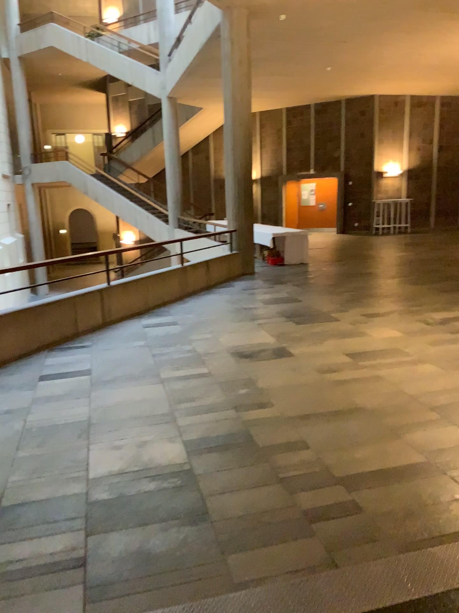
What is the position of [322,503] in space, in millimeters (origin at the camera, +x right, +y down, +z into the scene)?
(485, 1044, 2615)

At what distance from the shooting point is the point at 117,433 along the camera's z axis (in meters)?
3.43

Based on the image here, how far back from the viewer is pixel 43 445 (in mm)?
3301

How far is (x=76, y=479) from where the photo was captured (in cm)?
290

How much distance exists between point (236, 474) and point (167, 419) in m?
0.89

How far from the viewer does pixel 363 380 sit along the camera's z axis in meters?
4.23

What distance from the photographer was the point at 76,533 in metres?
2.43

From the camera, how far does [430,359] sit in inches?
184

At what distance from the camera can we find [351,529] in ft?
7.89

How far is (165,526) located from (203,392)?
5.49 ft

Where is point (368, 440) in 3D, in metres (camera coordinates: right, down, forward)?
(0.89, 0.89, 3.23)

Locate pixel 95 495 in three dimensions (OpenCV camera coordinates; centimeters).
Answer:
(-72, 105, 273)

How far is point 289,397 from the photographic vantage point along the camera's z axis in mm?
3943

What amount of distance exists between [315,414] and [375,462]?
0.71 m

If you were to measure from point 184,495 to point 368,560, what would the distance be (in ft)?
3.27

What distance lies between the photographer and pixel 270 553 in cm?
227

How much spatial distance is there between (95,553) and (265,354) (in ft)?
9.56
